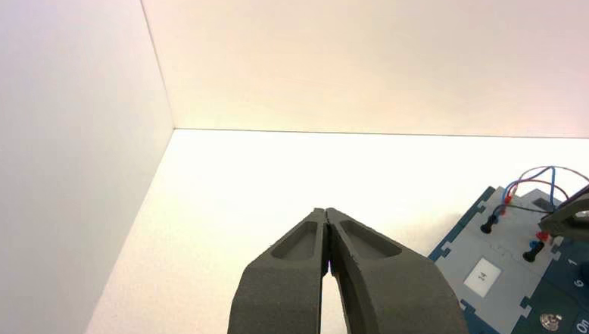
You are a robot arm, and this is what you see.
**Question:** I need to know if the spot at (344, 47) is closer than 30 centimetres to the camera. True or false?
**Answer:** False

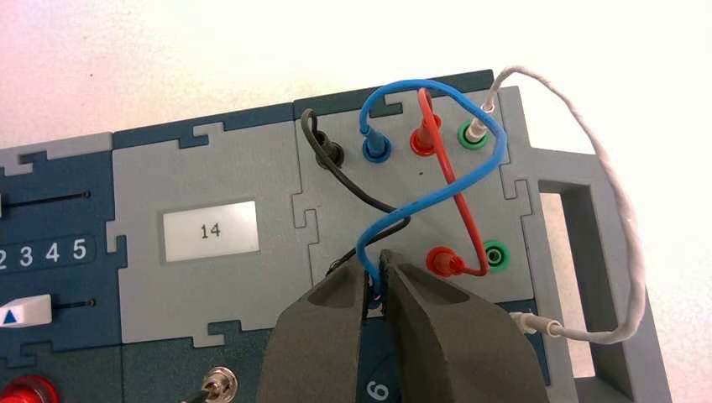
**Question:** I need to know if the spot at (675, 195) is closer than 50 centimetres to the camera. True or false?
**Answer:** True

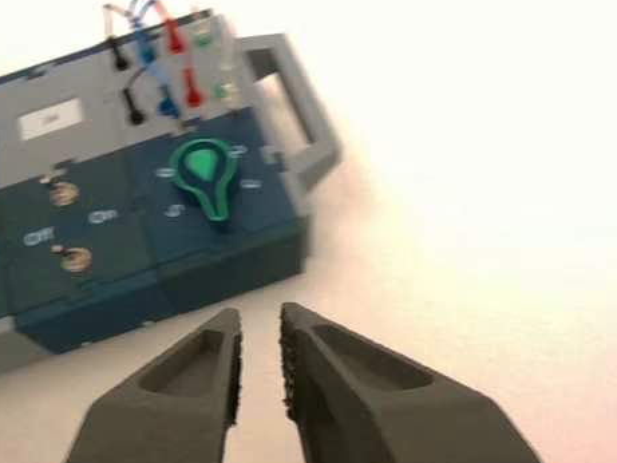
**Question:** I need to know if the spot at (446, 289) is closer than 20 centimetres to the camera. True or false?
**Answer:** False

